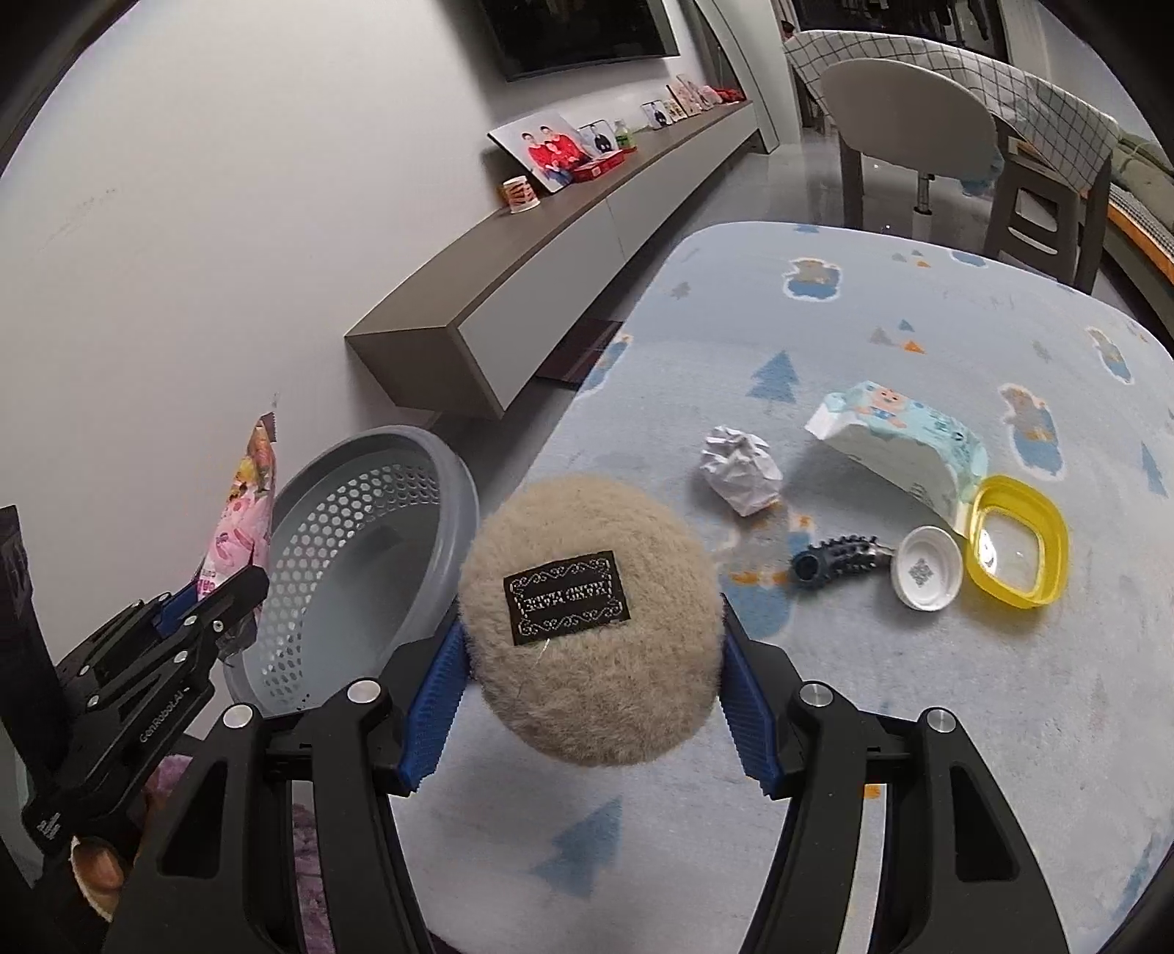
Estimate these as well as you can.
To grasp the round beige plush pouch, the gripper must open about 5.8 cm.
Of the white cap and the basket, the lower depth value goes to the white cap.
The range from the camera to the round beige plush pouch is 8.9 cm.
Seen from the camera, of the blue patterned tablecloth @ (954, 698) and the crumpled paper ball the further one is the crumpled paper ball.
